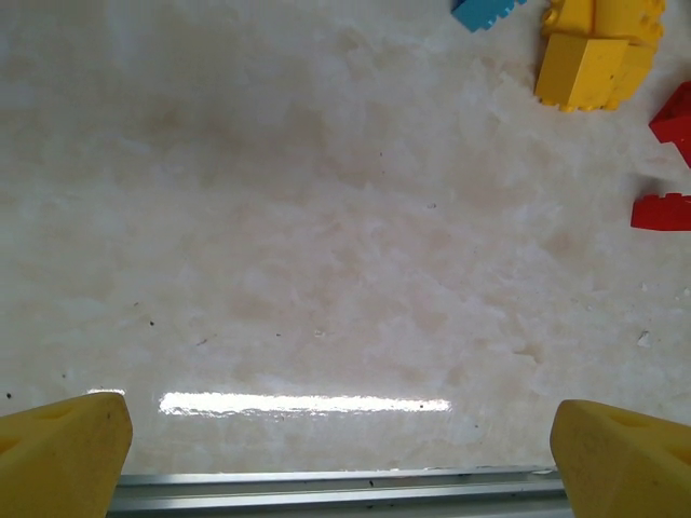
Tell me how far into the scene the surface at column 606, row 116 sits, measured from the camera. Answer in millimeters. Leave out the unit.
308
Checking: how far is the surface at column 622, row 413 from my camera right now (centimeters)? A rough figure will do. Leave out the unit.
8
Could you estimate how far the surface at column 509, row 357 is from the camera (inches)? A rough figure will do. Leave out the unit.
12
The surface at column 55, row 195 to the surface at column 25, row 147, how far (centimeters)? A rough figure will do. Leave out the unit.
3
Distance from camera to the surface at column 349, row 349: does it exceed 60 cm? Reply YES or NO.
NO
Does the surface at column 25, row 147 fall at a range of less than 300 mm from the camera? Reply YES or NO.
YES
